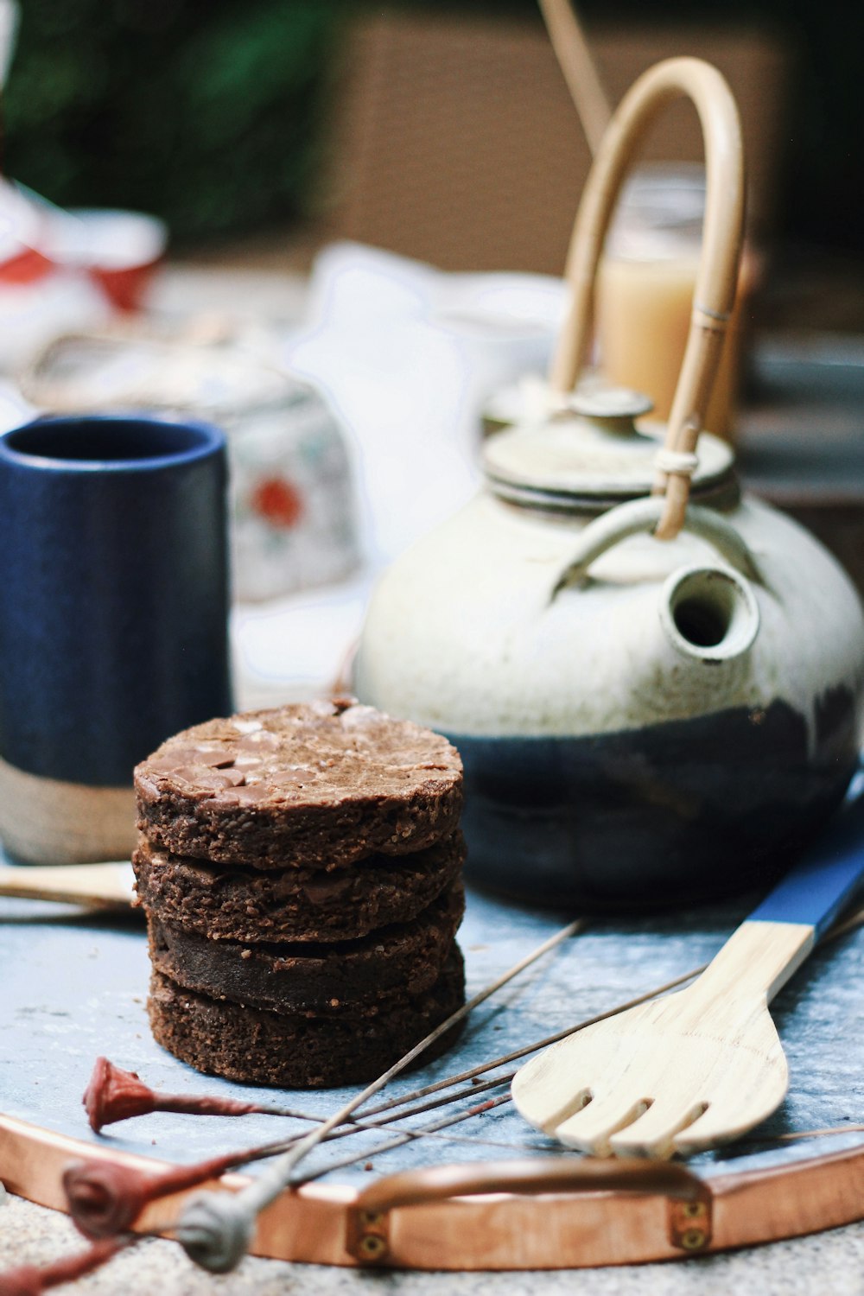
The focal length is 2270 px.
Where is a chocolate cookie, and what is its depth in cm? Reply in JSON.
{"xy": [293, 894], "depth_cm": 51.2}
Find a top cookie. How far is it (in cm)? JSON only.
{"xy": [301, 788], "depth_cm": 51.6}
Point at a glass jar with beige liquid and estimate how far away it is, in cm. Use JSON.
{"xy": [661, 290], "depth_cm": 85.3}
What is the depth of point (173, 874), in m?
0.520
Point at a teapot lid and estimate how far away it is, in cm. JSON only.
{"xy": [584, 448], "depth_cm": 61.4}
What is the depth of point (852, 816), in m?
0.639
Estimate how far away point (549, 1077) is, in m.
0.506
